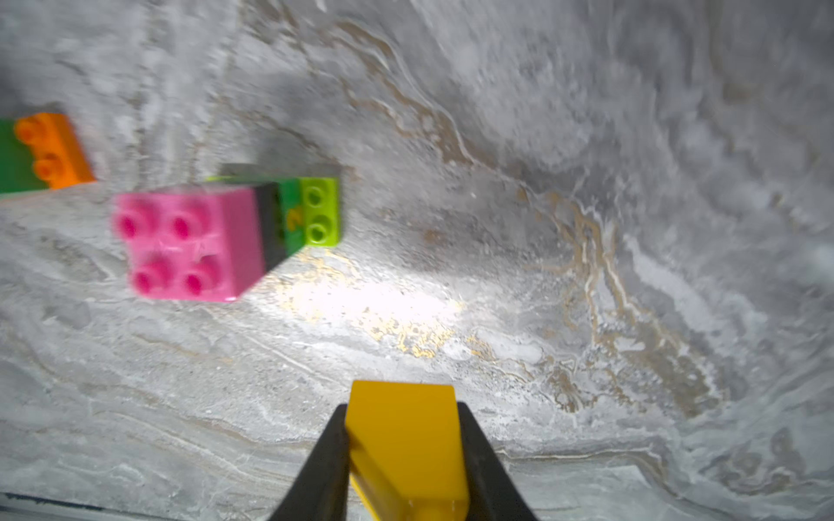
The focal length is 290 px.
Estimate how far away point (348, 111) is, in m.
0.136
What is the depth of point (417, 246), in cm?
15.2
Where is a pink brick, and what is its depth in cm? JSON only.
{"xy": [189, 230], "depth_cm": 8.6}
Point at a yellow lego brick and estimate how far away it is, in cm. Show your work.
Location: (401, 422)
Opposite edges: (349, 450), (462, 450)
Span in pixels = 462 - 349 = 113 px
True span ~ 3.0 cm
Distance from the camera = focal length * true span / span in pixels = 290 * 3.0 / 113 = 7.7 cm
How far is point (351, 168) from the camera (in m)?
0.143
